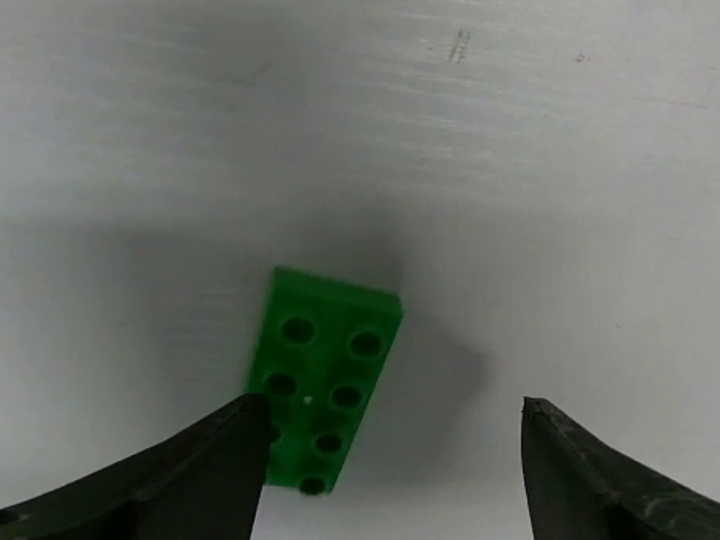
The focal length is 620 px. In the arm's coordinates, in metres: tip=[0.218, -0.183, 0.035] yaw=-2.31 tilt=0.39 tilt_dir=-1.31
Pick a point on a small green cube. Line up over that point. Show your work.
Small green cube: pixel (329, 330)
Spot straight below the gripper: (385, 387)
Offset right in the image ≈ -0.013 m
Offset up in the image ≈ 0.018 m
Image right, in the arm's axes = (cos(yaw), sin(yaw)) = (cos(-2.31), sin(-2.31)) = (-0.674, -0.739)
Image up, in the arm's axes = (-sin(yaw), cos(yaw)) = (0.739, -0.674)
Move = offset right · image right + offset up · image up = -0.013 · (-0.674, -0.739) + 0.018 · (0.739, -0.674) = (0.022, -0.003) m
Target = tip + move = (0.218, -0.183) + (0.022, -0.003) = (0.240, -0.186) m
Length of the move = √(0.022² + (-0.003)²) = 0.022 m
Already lined up (within 0.02 m)? 0.022 ≥ 0.02, so no
